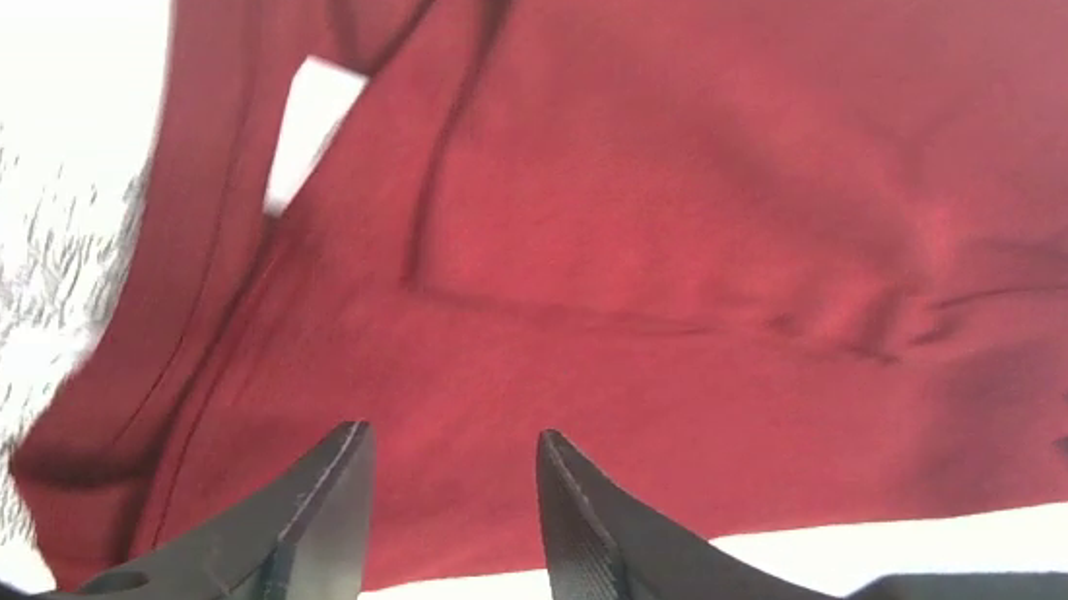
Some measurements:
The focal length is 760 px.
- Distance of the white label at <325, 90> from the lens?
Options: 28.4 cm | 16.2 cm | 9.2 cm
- 16.2 cm
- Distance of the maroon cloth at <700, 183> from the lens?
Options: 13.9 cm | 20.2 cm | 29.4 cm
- 20.2 cm
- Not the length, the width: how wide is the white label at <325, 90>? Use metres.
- 0.011 m.
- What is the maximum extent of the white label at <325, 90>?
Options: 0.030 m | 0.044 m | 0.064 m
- 0.030 m
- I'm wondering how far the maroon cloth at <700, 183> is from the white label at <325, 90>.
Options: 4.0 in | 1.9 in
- 4.0 in
